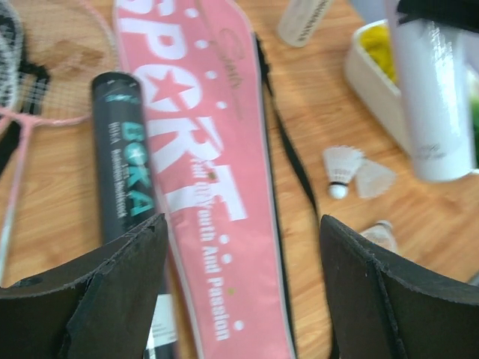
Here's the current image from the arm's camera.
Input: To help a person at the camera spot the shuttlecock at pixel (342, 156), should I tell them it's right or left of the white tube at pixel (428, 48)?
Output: left
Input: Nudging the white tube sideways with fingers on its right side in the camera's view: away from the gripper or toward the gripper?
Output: toward the gripper
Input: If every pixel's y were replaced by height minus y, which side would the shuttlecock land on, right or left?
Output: right
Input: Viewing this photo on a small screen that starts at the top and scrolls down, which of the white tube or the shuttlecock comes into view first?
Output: the white tube
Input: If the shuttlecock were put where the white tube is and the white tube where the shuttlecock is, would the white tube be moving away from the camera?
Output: yes
